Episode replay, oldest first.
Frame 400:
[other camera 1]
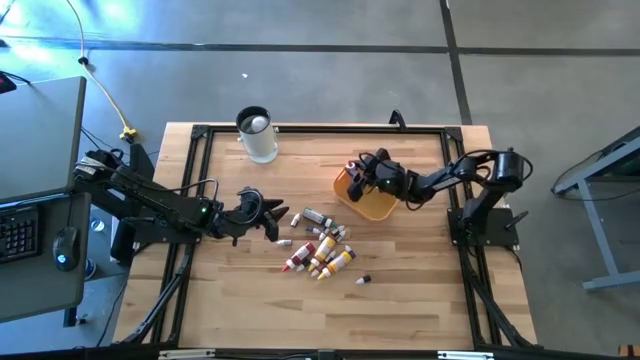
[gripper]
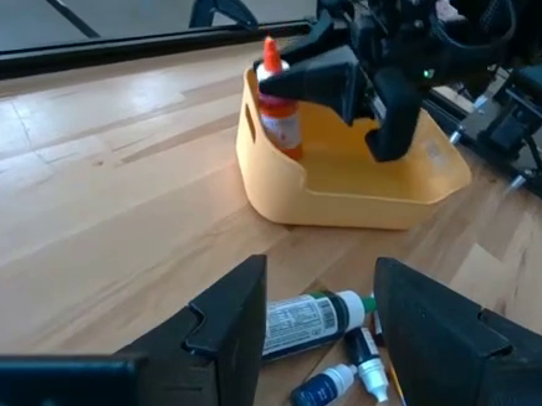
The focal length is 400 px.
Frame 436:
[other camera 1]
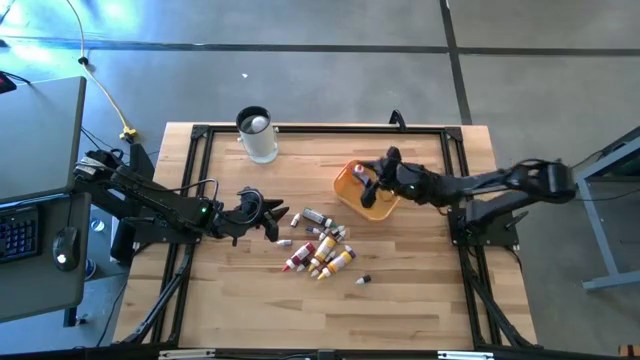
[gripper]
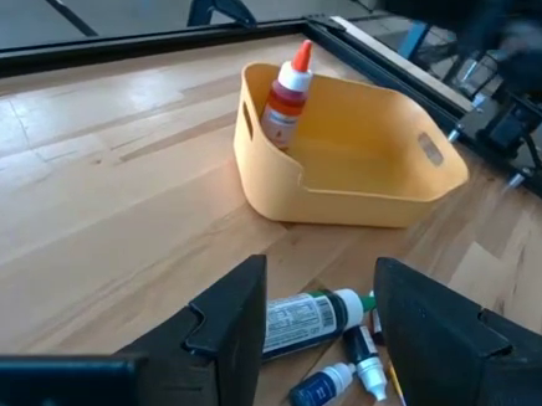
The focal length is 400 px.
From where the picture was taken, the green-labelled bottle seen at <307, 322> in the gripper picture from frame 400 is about 255 millimetres away.
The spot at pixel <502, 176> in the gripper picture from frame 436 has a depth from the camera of 567 millimetres.
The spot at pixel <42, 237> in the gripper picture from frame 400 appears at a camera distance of 279 millimetres.
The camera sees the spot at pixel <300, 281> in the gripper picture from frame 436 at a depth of 319 millimetres.
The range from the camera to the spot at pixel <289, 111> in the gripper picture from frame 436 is 361 millimetres.
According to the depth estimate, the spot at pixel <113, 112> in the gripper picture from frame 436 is 397 millimetres from the camera.
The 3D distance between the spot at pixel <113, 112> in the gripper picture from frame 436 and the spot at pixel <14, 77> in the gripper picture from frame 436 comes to 95 millimetres.
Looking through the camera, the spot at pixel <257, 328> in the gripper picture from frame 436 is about 87 millimetres away.
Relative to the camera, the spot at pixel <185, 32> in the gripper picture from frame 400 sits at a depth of 534 millimetres.
